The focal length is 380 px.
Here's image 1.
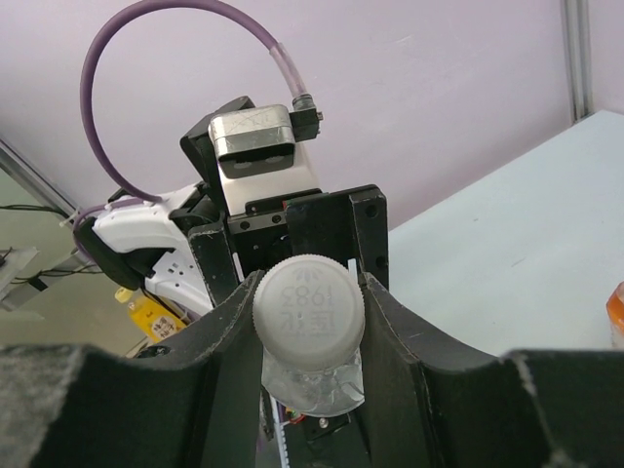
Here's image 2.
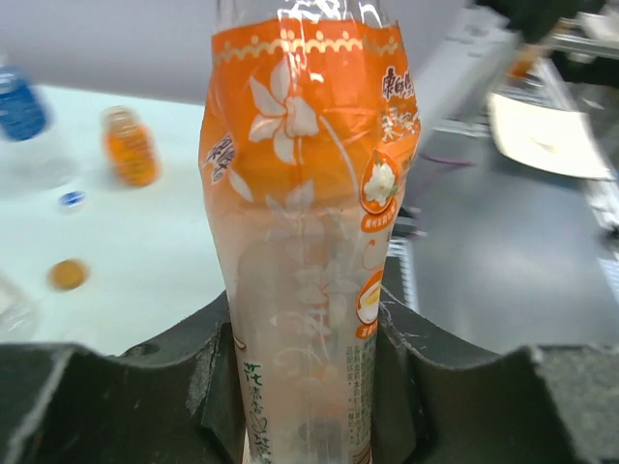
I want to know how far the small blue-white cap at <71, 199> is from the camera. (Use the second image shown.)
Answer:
around 53.8 cm
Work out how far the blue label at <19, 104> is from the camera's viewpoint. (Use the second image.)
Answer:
around 45.5 cm
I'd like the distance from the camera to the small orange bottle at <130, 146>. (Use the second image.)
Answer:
around 52.2 cm
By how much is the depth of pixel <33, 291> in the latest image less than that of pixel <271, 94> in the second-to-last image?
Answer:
21.7 cm
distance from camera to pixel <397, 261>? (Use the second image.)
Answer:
around 56.8 cm
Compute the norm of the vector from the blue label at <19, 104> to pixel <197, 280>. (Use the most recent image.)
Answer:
around 30.3 cm
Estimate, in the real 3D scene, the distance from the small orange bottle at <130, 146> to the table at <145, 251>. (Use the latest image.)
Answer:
around 14.8 cm
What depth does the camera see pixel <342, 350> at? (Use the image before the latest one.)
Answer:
around 11.2 cm
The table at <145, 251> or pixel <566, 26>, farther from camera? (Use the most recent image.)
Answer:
pixel <566, 26>
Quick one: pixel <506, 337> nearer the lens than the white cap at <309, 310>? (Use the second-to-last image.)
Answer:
no
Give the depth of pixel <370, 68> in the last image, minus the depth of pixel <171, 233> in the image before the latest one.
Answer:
-32.4 cm
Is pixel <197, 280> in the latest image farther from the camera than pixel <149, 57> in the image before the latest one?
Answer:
no
